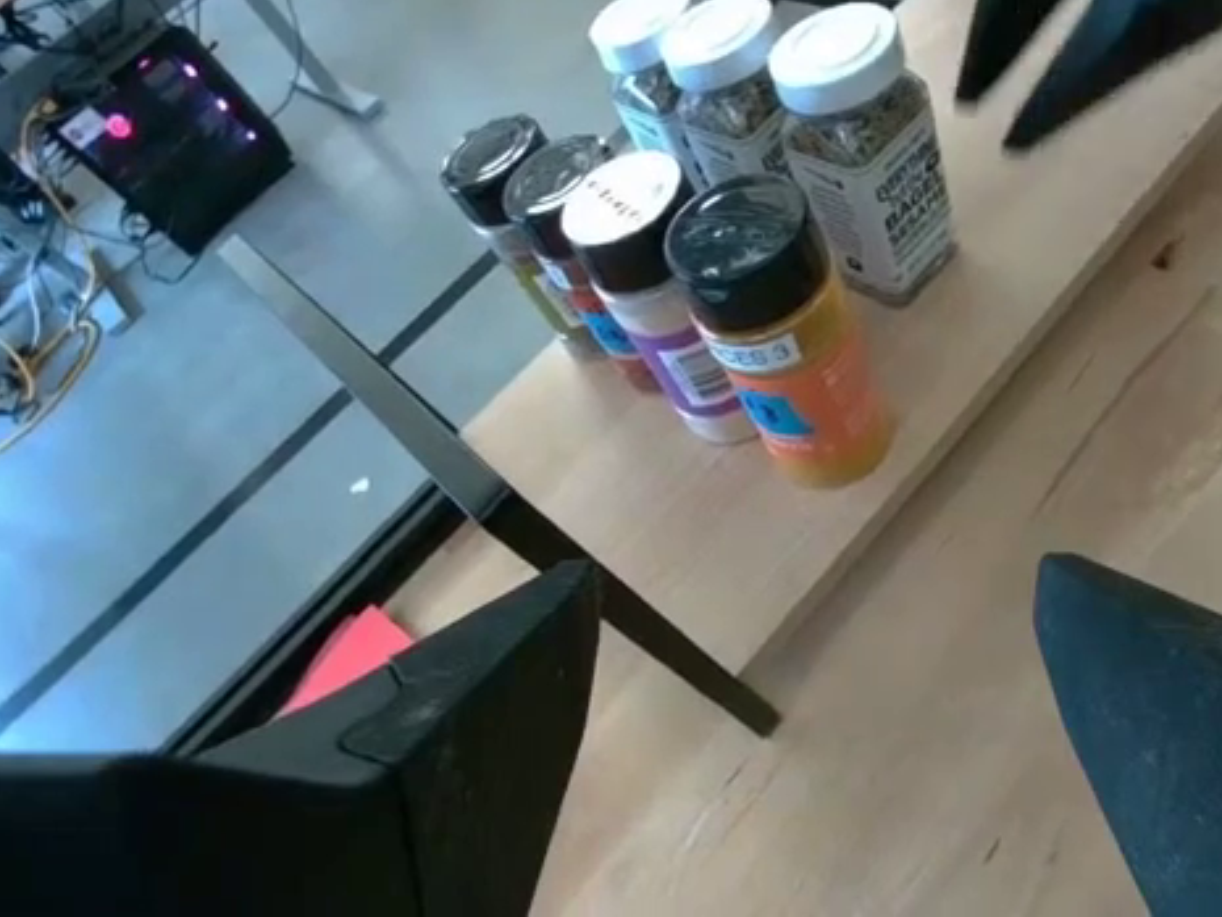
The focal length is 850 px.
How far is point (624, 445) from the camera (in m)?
0.36
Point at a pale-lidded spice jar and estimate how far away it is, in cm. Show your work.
Position in the image: (863, 145)
Edges: (792, 171), (936, 142)
Span in the image = √((936 − 792)² + (171 − 142)²) = 147 px
Physical span ≈ 5.2 cm
Distance from the camera = focal length × physical span ÷ span in the image = 850 × 5.2 ÷ 147 = 30.1 cm
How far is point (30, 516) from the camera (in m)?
2.11
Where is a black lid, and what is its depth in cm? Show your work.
Position in the image: (745, 248)
Edges: (686, 284), (810, 222)
Span in the image = √((810 − 686)² + (284 − 222)²) = 139 px
Physical span ≈ 3.8 cm
Distance from the camera = focal length × physical span ÷ span in the image = 850 × 3.8 ÷ 139 = 23.2 cm
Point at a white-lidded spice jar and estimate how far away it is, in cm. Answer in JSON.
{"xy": [629, 24], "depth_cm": 33.9}
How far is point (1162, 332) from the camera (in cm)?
35.1
